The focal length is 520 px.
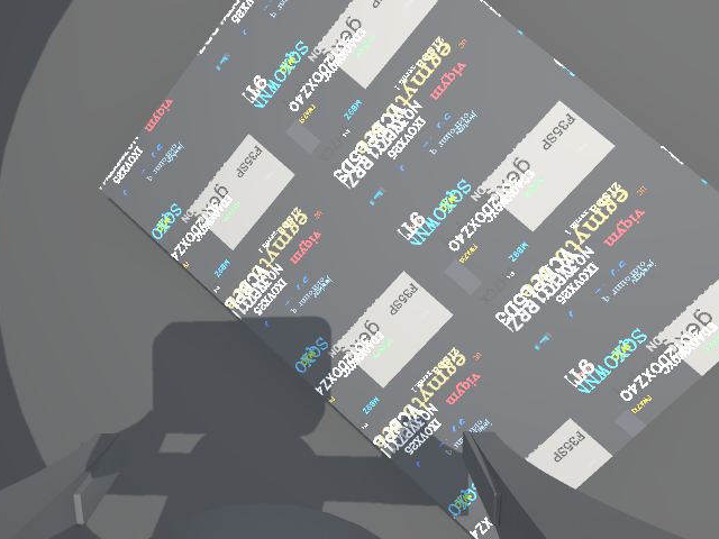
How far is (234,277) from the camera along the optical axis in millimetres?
214

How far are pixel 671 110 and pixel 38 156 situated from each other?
273mm

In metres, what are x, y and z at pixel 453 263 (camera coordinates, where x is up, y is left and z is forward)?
(0.002, -0.036, 0.203)

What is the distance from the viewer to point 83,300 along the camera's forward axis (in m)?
0.241

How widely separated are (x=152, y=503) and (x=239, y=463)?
5.1 centimetres

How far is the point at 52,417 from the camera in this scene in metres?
0.248

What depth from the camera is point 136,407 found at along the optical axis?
242 millimetres

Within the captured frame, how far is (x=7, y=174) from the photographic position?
0.240 meters

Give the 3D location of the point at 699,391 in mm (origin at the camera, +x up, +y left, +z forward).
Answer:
(-48, -132, 213)

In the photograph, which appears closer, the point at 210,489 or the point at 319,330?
the point at 319,330

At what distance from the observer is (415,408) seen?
0.687ft

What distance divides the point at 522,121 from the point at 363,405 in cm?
12.6

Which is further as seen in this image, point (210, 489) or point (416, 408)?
point (210, 489)

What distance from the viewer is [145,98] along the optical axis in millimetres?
229

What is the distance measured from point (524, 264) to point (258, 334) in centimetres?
10.9

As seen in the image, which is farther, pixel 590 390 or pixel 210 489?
pixel 210 489

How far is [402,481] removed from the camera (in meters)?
0.230
